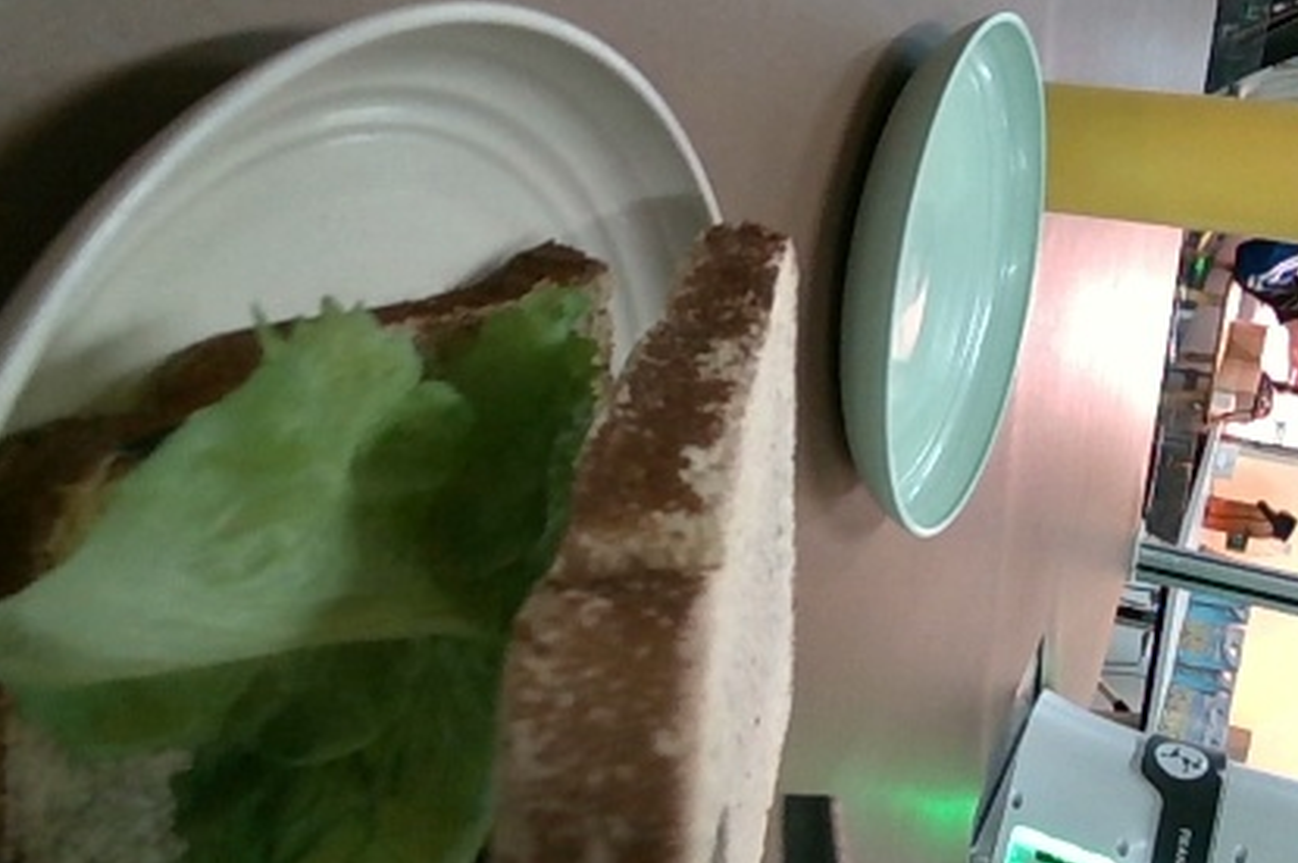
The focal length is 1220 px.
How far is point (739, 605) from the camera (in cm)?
12.5
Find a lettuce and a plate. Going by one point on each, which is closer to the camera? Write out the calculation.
Lettuce: at (286, 598), depth ≈ 15.1 cm
Plate: at (411, 145), depth ≈ 20.6 cm
Compare the depths: 15.1 < 20.6
Answer: lettuce
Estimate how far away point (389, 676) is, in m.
0.175
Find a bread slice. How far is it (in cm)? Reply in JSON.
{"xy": [649, 667], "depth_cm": 10.5}
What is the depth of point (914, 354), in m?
0.503
